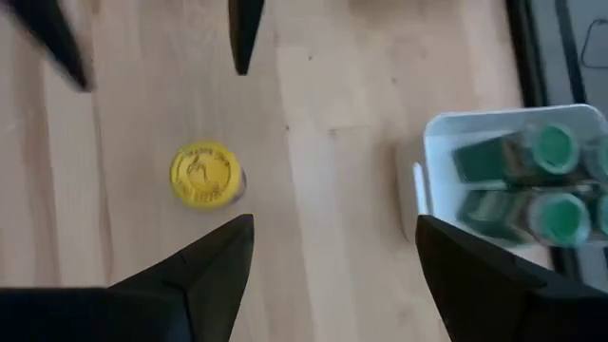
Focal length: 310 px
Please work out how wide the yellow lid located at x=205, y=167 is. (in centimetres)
4.7
